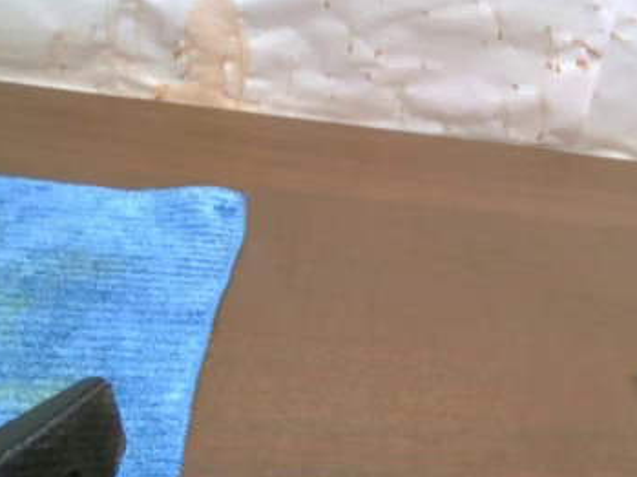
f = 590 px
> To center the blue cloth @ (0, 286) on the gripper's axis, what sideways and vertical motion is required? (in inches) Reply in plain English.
The gripper should go 8.9 in to the left and 4.7 in down.
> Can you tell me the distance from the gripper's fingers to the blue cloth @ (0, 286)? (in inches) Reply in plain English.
I'd put it at 12.5 in.
